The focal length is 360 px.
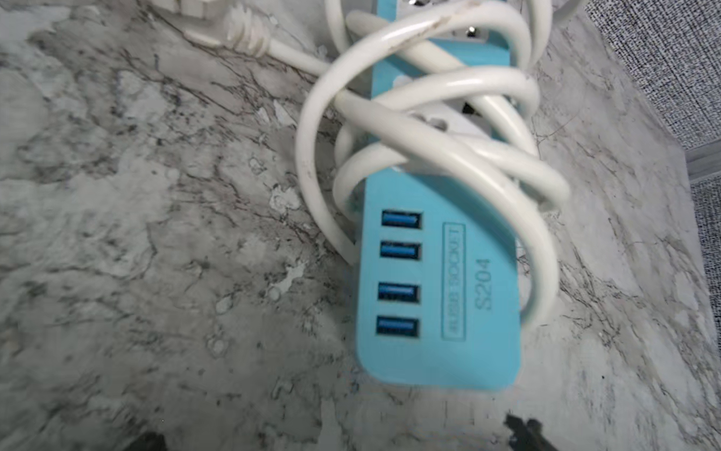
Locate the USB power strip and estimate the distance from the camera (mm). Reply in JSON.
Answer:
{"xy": [440, 295], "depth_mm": 108}

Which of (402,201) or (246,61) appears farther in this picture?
(246,61)

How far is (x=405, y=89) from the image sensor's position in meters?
0.113

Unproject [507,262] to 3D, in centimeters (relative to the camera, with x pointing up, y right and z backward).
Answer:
(-1.1, 4.4, -11.2)

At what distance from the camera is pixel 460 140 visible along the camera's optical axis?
108mm

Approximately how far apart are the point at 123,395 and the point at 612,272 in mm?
362

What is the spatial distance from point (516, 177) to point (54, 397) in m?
0.145

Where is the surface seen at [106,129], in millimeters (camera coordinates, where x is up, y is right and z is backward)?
(30, -87, -120)

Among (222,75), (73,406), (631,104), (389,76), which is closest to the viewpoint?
(73,406)

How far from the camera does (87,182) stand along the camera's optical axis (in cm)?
11.2

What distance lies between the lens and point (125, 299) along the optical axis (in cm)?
10.8

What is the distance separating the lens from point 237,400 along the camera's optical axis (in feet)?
0.386

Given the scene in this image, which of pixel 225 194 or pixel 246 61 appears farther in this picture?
pixel 246 61

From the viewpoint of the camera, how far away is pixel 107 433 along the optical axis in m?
0.095

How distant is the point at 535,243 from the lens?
0.109 metres

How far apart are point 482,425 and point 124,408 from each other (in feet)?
0.525

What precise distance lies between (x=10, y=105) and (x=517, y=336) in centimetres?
16.6

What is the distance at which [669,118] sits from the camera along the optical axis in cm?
52.0

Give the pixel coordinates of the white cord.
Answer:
[451,87]
